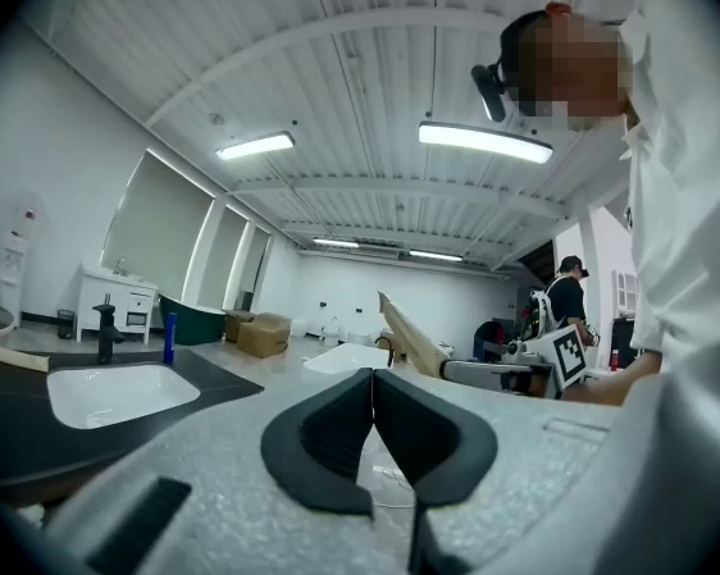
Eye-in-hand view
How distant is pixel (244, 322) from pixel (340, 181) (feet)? 9.7 feet
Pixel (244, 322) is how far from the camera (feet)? 10.8 feet
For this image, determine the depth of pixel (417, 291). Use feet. 16.1 feet
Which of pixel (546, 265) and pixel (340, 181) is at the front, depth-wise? pixel (340, 181)
